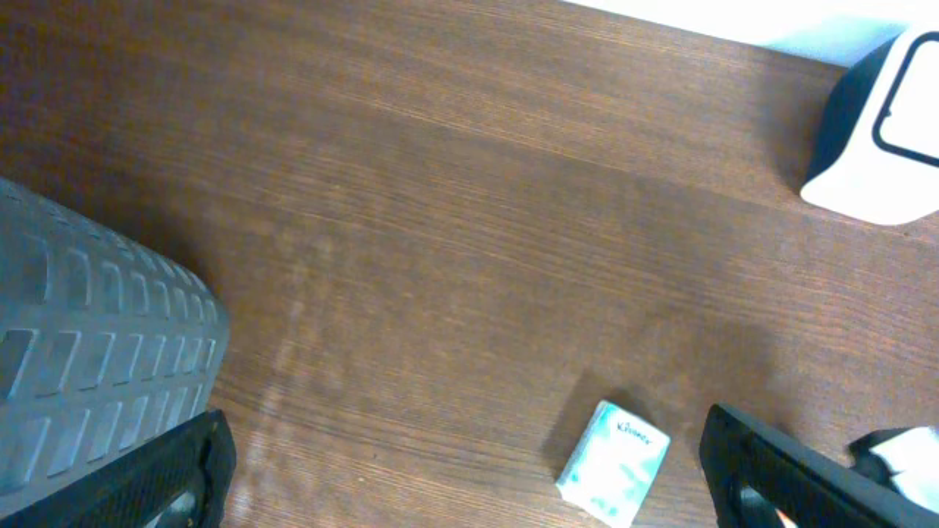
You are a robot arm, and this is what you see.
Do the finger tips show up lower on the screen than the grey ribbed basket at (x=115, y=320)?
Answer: Yes.
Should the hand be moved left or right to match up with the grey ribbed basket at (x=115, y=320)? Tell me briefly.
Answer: My answer: left.
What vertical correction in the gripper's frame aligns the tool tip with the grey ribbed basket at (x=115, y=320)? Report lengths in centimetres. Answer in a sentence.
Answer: It's 5.0 cm down in the gripper's frame.
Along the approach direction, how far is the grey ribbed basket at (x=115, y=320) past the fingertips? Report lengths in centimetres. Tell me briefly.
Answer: Approx. 11.8 cm.
